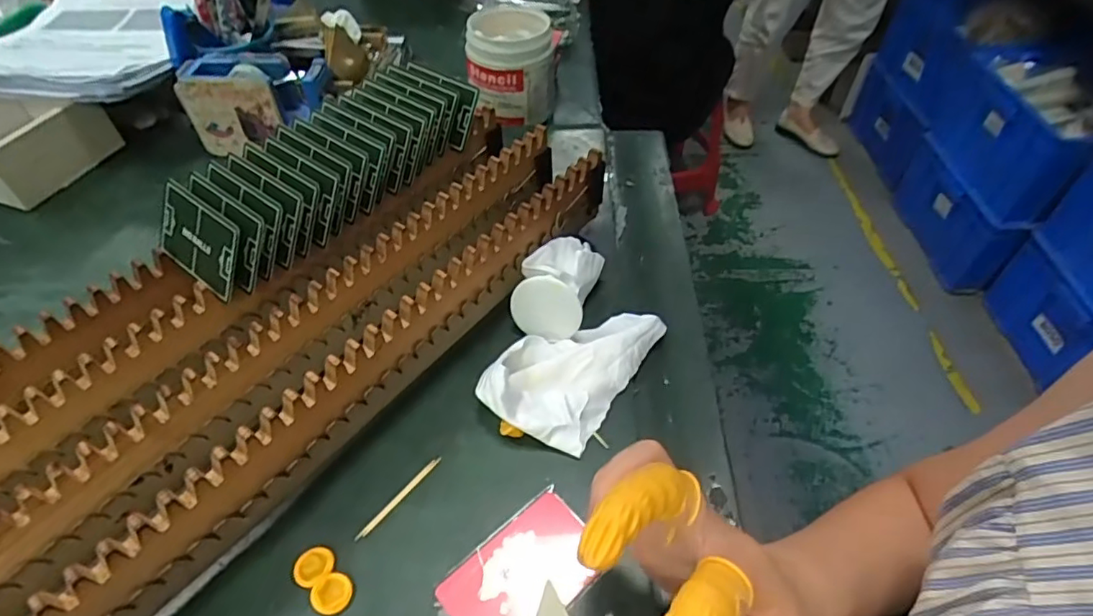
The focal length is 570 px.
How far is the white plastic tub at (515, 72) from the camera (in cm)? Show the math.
Edge pixels: (510, 5), (510, 126)
Real size ≈ 13.3 cm
Size in the image = 126 - 5 = 121 px
Distance = focal length * real size / size in the image = 570 * 13.3 / 121 = 62.7 cm
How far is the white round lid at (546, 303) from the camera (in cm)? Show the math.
Edge pixels: (510, 308), (582, 308)
Real size ≈ 5.2 cm
Size in the image = 582 - 510 = 72 px
Distance = focal length * real size / size in the image = 570 * 5.2 / 72 = 41.2 cm
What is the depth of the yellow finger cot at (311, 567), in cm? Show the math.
Edge pixels: (293, 581), (332, 550)
Real size ≈ 2.8 cm
Size in the image = sqrt((332 - 293)^2 + (581 - 550)^2) = 50 px
Distance = focal length * real size / size in the image = 570 * 2.8 / 50 = 31.9 cm
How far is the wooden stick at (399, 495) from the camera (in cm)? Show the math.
Edge pixels: (439, 457), (356, 541)
Real size ≈ 7.2 cm
Size in the image = sqrt((439 - 356)^2 + (541 - 457)^2) = 118 px
Distance = focal length * real size / size in the image = 570 * 7.2 / 118 = 34.8 cm
